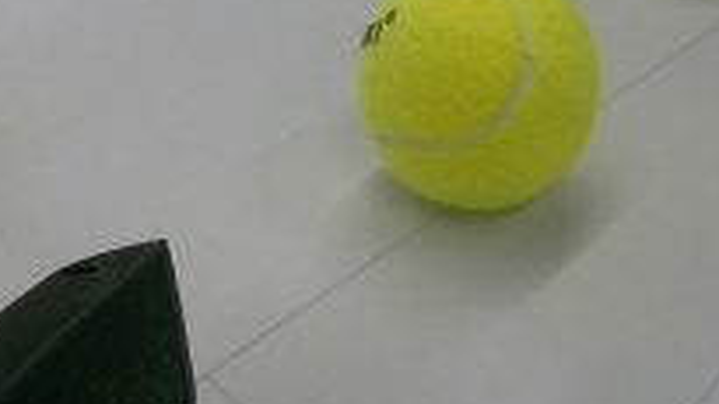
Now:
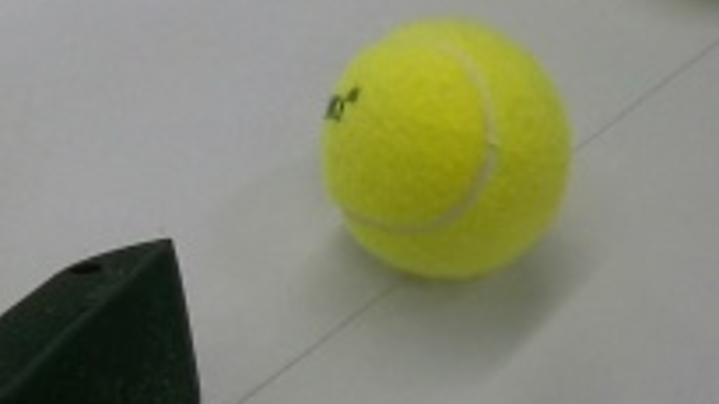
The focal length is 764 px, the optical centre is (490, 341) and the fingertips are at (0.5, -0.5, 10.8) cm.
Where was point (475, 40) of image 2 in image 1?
out of view
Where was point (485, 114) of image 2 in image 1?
[521, 25]
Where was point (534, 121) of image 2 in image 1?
[567, 36]
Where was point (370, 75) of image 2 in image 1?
out of view
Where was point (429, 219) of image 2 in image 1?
[467, 131]
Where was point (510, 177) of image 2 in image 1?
[545, 88]
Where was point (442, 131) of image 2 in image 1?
[478, 40]
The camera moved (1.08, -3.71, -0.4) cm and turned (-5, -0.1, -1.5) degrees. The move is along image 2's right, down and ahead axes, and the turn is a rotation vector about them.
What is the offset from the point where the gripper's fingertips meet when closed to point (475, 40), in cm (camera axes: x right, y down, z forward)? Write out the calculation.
In image 1: out of view, so can't triangulate
Depth by eye ~ 18.4 cm
Right of the camera = (x - centre x) * depth / focal length = (475 - 490) * 18.4 / 764 = -0.4 cm
Down from the camera = (y - centre y) * depth / focal length = (40 - 341) * 18.4 / 764 = -7.2 cm
From the fingertips = (right, down, depth) - fingertips = (-0.4, -7.2, 18.4) - (0.5, -0.5, 10.8) = (-0.9, -6.7, 7.6) cm
Between the fingers? no
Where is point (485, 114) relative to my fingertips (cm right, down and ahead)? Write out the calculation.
In image 1: (521, 25)
Lens distortion: small
With the camera's turn undone = (521, 25) rotated by (5, 0.1, 1.5) degrees = (533, -55)
Parallax in y = -55 - 114 = -169 px
Pixels from centre = -55 - 341 = -396 px
Depth = (focal length * move down - pixels from centre * move ahead) / parallax = (764 * (-3.71) - (-396) * (-0.4)) / (-169) = (-2834.44 - 158.4) / (-169) = -2992.84 / (-169) = 17.7 cm
Right of the camera = (x - centre x) * depth / focal length = (485 - 490) * 17.7 / 764 = -0.1 cm
Down from the camera = (y - centre y) * depth / focal length = (114 - 341) * 17.7 / 764 = -5.3 cm
From the fingertips = (right, down, depth) - fingertips = (-0.1, -5.3, 17.7) - (0.5, -0.5, 10.8) = (-0.6, -4.8, 6.9) cm
Between the fingers? no
